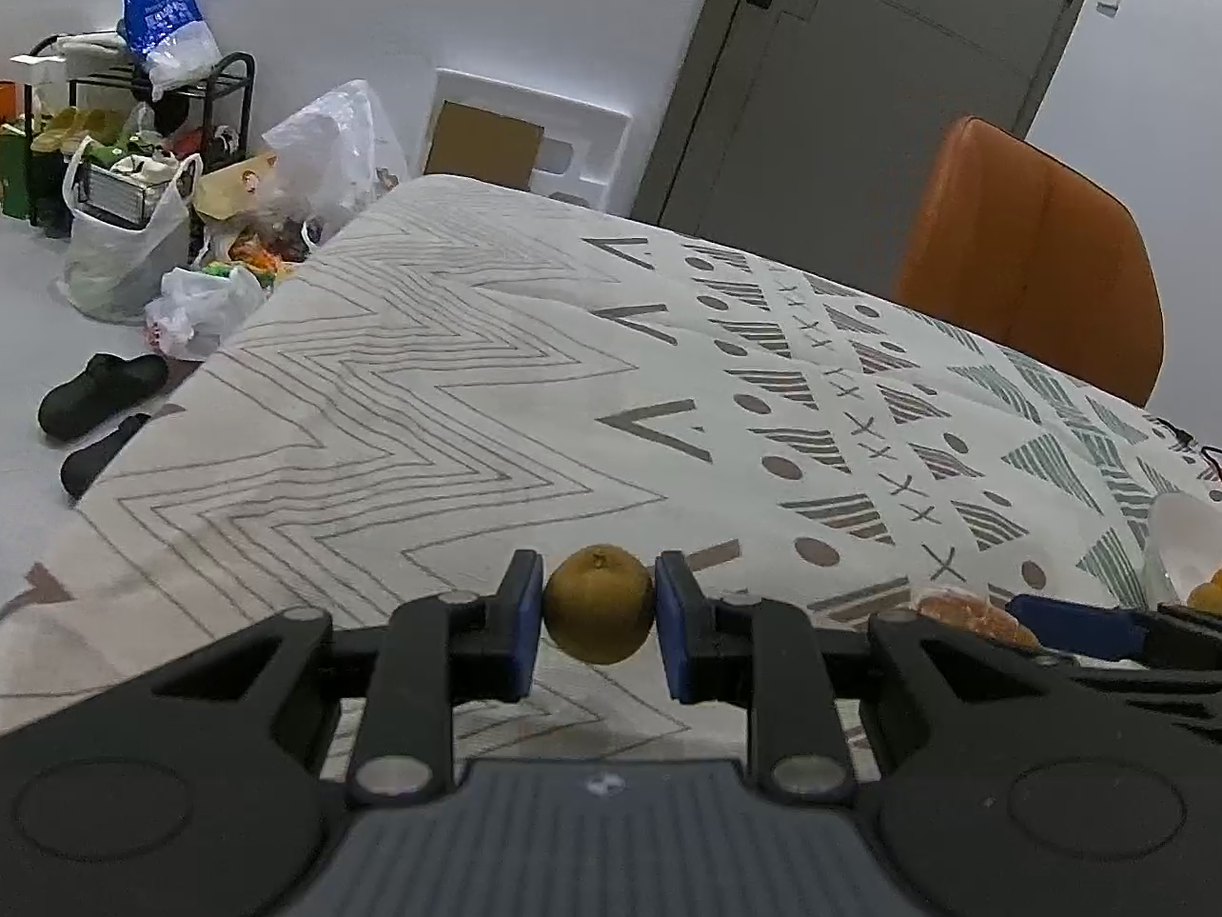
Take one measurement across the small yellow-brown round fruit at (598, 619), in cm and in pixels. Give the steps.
Actual size ≈ 2.3 cm
Opposite edges: (598, 545), (598, 664)
Apparent size = 664 - 545 = 119 px
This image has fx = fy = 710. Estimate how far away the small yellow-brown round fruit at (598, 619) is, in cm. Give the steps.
Distance from the camera = focal length * actual size / apparent size = 710 * 2.3 / 119 = 13.7 cm
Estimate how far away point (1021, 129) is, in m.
1.494
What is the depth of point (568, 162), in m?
1.594
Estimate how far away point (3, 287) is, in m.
1.232
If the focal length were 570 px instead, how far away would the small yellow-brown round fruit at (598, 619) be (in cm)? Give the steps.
Distance from the camera = focal length * actual size / apparent size = 570 * 2.3 / 119 = 11.0 cm
